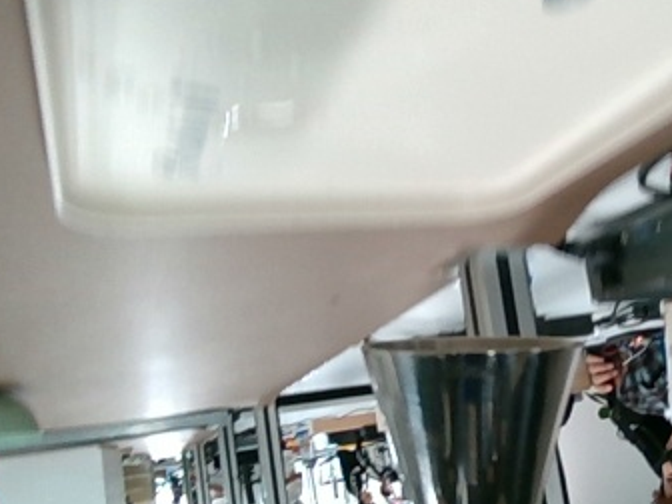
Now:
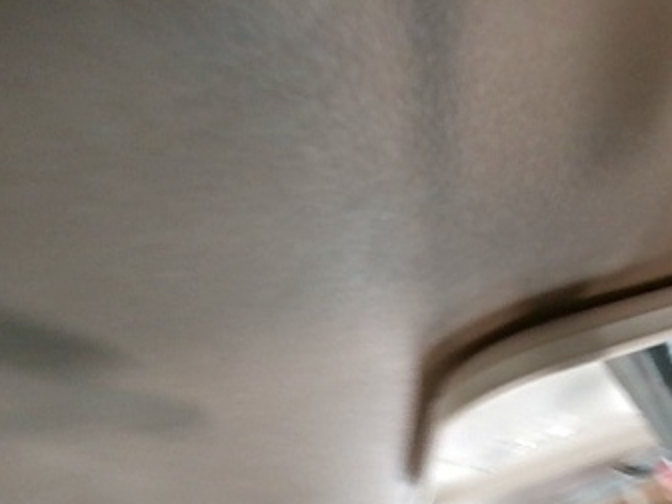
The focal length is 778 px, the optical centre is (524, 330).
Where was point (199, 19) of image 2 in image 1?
out of view
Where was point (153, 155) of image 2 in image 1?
out of view
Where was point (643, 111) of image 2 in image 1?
out of view
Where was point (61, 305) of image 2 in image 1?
out of view
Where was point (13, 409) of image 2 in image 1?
out of view
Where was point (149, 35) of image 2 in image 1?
out of view
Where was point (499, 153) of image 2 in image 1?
out of view
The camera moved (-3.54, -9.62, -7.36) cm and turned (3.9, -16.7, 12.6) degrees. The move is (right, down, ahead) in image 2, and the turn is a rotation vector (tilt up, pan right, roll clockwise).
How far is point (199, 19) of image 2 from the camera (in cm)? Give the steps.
Match in image 1: out of view, so can't triangulate
Depth by eye ≈ 6.5 cm
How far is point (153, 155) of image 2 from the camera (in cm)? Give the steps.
Match in image 1: out of view, so can't triangulate
Depth by eye ≈ 8.1 cm
